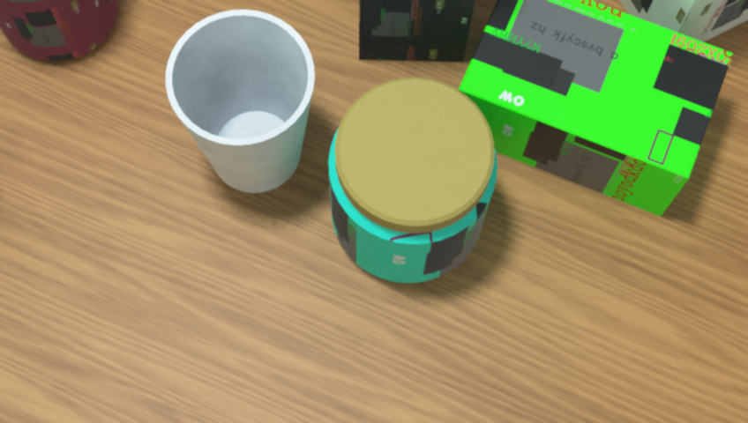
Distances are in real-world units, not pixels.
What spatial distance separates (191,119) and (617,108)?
219 mm

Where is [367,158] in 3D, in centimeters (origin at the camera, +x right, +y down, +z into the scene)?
(-0.3, -2.5, 58.6)

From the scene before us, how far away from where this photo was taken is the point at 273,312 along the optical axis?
0.660 metres

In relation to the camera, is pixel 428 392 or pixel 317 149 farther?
pixel 317 149

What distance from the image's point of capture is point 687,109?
634 millimetres

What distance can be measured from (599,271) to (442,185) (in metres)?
0.134

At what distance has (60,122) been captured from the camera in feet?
2.276

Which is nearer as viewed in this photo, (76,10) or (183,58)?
(183,58)

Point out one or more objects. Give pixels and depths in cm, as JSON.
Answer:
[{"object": "cup", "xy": [243, 95], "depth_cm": 67.6}]

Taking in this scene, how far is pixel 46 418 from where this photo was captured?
2.100ft

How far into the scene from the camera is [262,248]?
2.203 feet

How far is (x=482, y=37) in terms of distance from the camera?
64.6 centimetres

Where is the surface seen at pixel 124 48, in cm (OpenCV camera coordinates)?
(-14.3, -9.4, 70.9)

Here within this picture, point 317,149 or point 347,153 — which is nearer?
point 347,153

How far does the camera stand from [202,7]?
71.8 centimetres

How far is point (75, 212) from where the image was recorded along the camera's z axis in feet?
2.220

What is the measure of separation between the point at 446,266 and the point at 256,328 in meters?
0.107

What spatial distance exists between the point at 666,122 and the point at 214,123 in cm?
24.2
